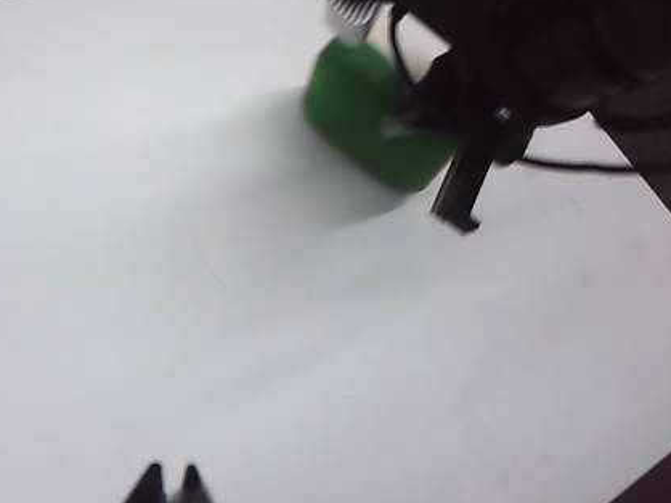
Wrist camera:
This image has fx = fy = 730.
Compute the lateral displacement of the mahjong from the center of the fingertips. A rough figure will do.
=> Right: 3 in.
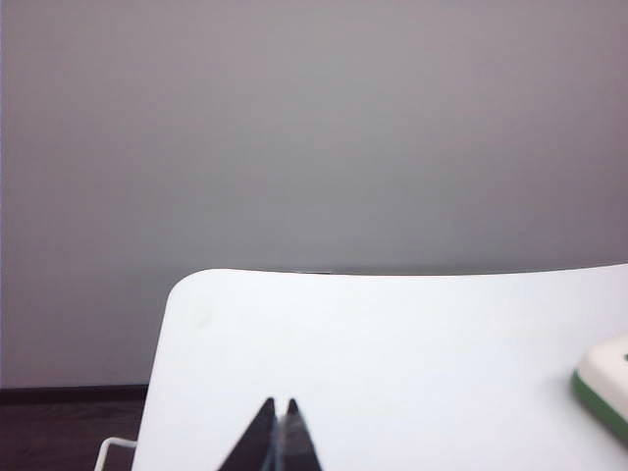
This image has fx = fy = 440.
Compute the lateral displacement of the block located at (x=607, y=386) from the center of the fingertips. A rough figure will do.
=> Right: 9 in.
